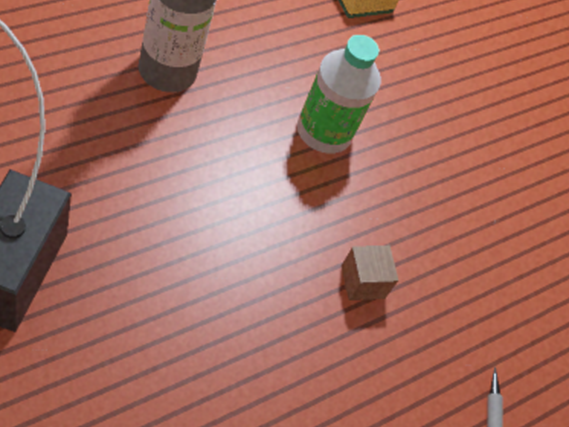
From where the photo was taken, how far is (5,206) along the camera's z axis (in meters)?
0.766

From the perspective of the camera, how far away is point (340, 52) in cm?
89.3

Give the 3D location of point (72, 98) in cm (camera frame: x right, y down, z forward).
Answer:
(-20.4, -11.1, 92.7)

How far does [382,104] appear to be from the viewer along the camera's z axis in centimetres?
101.9

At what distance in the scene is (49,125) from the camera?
0.904 m

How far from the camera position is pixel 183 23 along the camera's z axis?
875 mm

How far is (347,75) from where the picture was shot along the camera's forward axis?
0.884 metres

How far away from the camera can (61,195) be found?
784 mm

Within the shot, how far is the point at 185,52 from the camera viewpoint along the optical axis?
91.0cm
